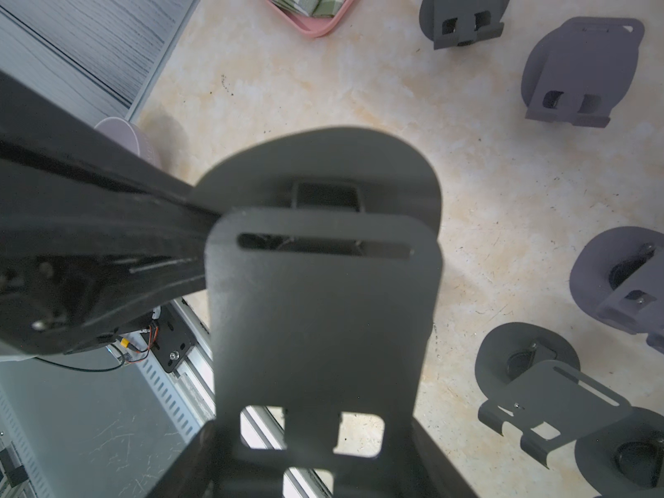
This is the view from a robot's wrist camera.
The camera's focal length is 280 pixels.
Question: At what distance from the camera does the spot at [414, 358] appear?
Answer: Around 74 mm.

Question: The spot at [137, 102] vs the spot at [332, 77]: how much deeper into the scene is the first?
Answer: Around 98 mm.

Question: Depth check: which is nearer the camera, the spot at [546, 320] or the spot at [222, 382]?
Answer: The spot at [222, 382].

Question: What's the range from the camera to the spot at [374, 368]?
Answer: Around 75 mm.

Question: Tell me how far into the scene the spot at [166, 363] sits, measured from the camera.
Answer: Around 389 mm.

